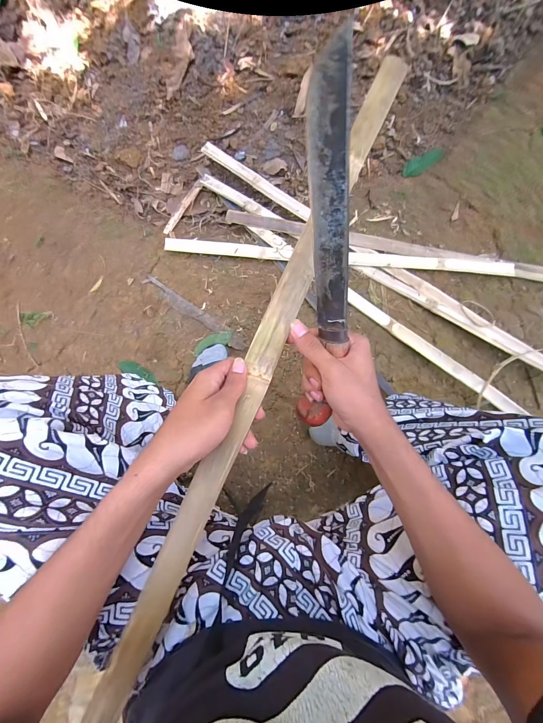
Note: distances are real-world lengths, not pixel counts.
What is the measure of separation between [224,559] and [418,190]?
97.0cm

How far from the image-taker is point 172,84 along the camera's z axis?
886 millimetres

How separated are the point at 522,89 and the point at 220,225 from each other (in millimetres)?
979

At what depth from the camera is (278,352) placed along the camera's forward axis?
1.097ft

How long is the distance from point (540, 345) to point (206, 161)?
1.06m

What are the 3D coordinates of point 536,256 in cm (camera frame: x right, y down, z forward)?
(71.5, -28.5, 81.7)

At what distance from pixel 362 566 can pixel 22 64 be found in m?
1.60

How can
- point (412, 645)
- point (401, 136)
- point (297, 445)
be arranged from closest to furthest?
point (412, 645)
point (297, 445)
point (401, 136)

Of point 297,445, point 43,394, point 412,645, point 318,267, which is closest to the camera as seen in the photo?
point 318,267

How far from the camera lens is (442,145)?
86.7 centimetres

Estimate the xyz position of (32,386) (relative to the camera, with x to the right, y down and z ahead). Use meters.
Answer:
(-0.301, 0.031, 0.380)

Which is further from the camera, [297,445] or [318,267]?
[297,445]

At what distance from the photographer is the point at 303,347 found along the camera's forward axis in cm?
30.1

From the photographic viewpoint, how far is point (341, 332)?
0.30m

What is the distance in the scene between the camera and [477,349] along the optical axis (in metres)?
0.80

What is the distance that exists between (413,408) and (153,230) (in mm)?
804

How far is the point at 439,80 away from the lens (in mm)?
940

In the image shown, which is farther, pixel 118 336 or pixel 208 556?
pixel 118 336

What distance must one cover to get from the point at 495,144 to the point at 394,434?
3.326 ft

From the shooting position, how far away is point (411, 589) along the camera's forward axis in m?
0.35

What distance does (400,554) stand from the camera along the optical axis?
0.37 metres

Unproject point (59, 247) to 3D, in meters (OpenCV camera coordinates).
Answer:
(-0.561, -0.302, 0.801)

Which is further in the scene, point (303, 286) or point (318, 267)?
point (303, 286)
